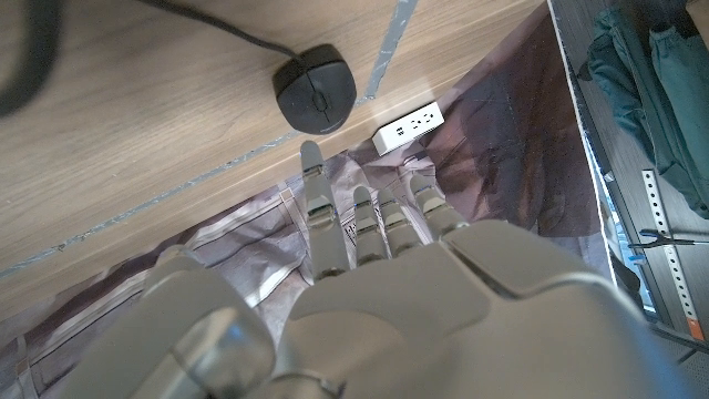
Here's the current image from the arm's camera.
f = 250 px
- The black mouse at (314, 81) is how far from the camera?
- 15.9 centimetres
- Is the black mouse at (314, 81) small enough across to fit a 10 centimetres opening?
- yes
